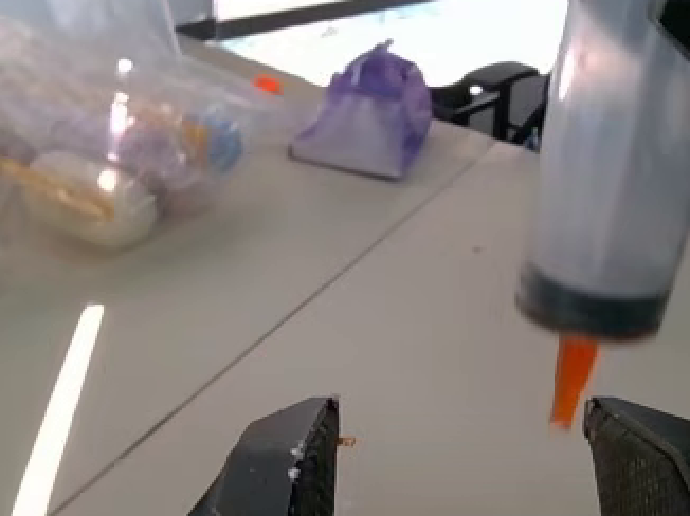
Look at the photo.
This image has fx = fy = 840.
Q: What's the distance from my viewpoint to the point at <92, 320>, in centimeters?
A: 47.8 centimeters
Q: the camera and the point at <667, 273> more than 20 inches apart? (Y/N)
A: N
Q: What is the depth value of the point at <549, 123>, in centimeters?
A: 20.2 centimeters
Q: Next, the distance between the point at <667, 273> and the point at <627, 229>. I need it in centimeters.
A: 1.8 centimeters
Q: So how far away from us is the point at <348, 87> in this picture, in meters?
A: 0.672 meters
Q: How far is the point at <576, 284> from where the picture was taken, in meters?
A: 0.202 meters
